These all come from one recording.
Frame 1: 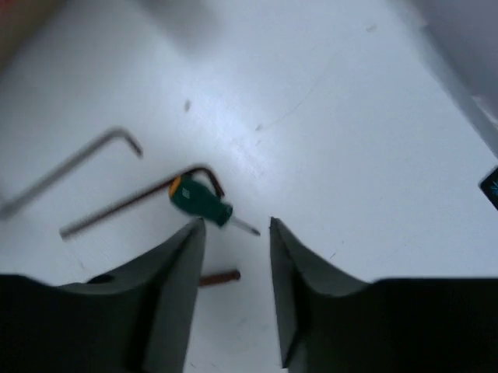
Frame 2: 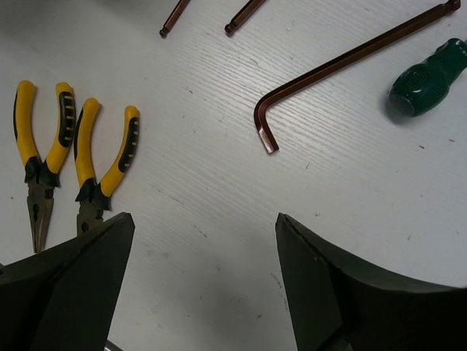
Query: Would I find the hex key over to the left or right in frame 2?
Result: right
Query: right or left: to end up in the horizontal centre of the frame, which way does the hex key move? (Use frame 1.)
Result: right
